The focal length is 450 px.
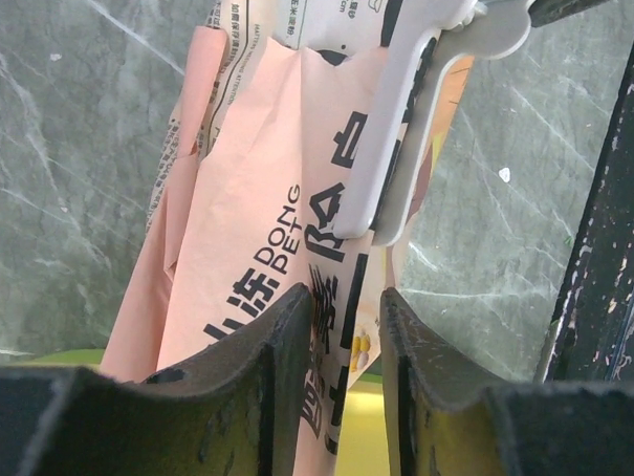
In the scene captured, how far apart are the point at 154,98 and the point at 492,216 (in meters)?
0.22

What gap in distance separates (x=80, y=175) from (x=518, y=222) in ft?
0.90

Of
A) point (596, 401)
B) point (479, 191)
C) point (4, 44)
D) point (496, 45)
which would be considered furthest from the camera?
point (479, 191)

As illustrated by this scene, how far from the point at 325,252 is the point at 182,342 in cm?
5.7

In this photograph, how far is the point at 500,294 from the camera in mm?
313

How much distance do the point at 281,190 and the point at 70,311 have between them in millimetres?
171

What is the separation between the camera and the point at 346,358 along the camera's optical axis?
0.14 m

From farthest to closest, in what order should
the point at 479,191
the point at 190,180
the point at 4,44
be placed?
the point at 479,191 > the point at 4,44 > the point at 190,180

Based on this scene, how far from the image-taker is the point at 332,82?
16.5 centimetres

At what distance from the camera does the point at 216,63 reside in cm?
19.6

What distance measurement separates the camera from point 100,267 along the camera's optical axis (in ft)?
0.88

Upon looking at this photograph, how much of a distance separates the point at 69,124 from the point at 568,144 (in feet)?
1.03

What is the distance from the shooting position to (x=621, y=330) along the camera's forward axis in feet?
1.09

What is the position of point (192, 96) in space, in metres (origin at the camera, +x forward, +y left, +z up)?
(0.194, 0.051, 0.058)

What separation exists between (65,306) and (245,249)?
0.16 m

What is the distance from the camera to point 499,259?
0.31 meters

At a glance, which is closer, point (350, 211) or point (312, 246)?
point (350, 211)

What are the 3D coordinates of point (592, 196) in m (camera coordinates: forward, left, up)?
(0.315, -0.204, 0.031)

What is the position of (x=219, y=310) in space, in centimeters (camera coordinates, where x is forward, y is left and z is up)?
(16.0, 3.3, -2.5)

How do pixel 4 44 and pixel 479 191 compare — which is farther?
pixel 479 191

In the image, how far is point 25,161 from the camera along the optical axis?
254mm

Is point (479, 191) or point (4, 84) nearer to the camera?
point (4, 84)

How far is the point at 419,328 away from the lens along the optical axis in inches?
4.00
